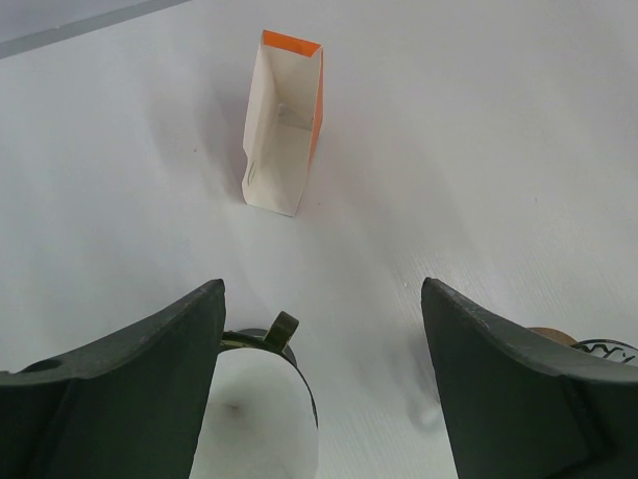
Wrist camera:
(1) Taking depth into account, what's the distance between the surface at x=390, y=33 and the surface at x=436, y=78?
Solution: They're about 8.0 cm apart.
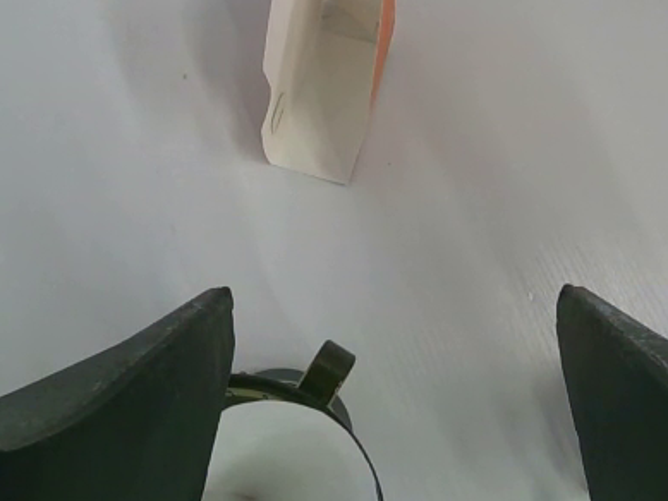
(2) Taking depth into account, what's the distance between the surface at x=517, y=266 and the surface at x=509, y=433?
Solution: They're about 10.9 cm apart.
